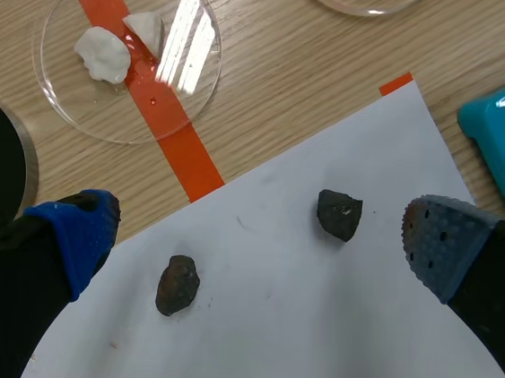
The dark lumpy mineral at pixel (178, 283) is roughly 19mm across.
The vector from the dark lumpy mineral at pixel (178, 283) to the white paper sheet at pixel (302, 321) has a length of 72mm.
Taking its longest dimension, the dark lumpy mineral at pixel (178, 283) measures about 30mm.
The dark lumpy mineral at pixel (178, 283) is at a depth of 165mm.
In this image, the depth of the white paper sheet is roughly 187mm.
